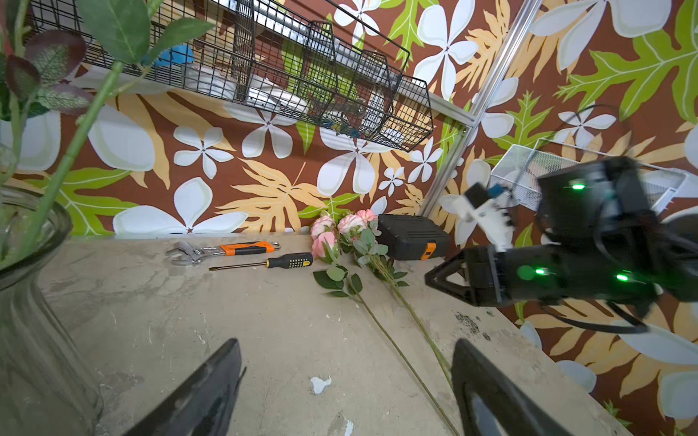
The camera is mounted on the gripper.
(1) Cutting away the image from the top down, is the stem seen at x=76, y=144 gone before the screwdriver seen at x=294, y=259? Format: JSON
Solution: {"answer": "yes"}
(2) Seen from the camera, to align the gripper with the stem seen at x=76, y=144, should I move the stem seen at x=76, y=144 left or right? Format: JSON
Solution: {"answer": "right"}
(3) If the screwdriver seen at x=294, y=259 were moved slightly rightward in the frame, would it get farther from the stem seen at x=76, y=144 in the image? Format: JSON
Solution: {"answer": "yes"}
